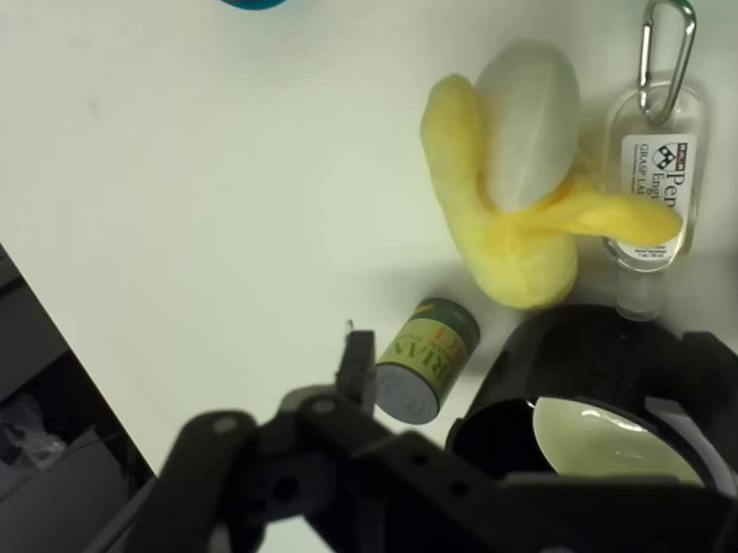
If you measured straight from the banana at column 521, row 256 to the white table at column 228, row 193 with a ruler, what would you get? Answer in inches.
8.3 inches
Width of the small can please. Answer in inches.
1.6 inches
Please estimate how far the small can at column 425, row 352 lies from the black pot at column 575, row 346. Answer in inches.
3.1 inches
The black pot and the white table: which is further from the camera?
the white table
